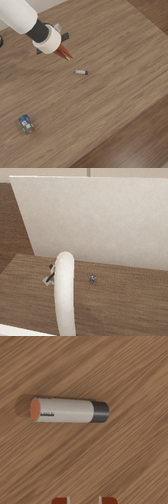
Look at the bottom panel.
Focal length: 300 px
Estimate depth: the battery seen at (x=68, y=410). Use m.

Around 0.177m.

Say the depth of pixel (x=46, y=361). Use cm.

Around 17.3cm.

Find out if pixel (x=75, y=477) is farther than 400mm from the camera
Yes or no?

No.

